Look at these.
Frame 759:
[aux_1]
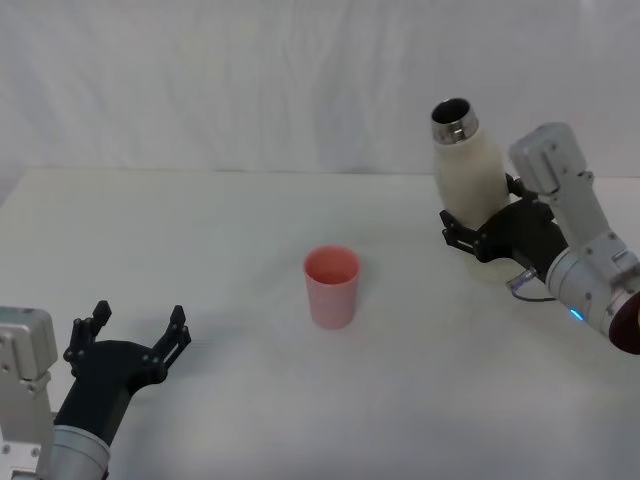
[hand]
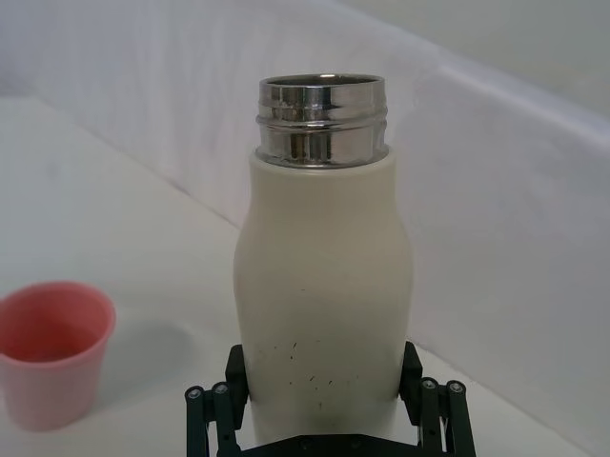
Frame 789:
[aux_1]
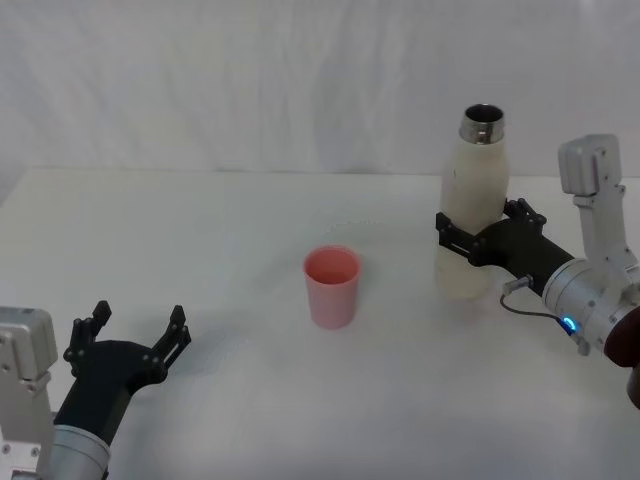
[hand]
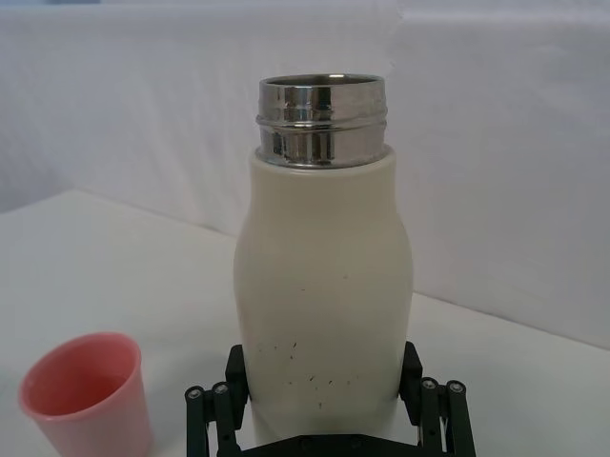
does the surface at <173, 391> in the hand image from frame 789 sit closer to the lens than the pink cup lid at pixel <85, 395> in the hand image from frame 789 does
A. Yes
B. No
B. No
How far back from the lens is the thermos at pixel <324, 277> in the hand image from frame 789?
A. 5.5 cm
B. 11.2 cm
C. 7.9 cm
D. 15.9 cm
B. 11.2 cm
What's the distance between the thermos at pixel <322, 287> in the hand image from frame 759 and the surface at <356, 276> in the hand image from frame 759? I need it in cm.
1.1 cm
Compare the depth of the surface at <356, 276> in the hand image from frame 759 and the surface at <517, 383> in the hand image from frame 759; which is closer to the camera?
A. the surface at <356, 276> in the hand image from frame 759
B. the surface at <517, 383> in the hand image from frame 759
A. the surface at <356, 276> in the hand image from frame 759
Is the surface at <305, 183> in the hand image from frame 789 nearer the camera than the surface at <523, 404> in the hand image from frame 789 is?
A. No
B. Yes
B. Yes
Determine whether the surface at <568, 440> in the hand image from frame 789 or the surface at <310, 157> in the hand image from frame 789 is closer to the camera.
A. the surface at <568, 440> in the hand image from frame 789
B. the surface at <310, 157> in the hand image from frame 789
B. the surface at <310, 157> in the hand image from frame 789
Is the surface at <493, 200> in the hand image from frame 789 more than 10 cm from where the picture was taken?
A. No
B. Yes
B. Yes
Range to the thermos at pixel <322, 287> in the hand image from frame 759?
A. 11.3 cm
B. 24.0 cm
A. 11.3 cm
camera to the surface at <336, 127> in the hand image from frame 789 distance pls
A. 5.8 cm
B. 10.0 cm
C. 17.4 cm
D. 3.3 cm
B. 10.0 cm
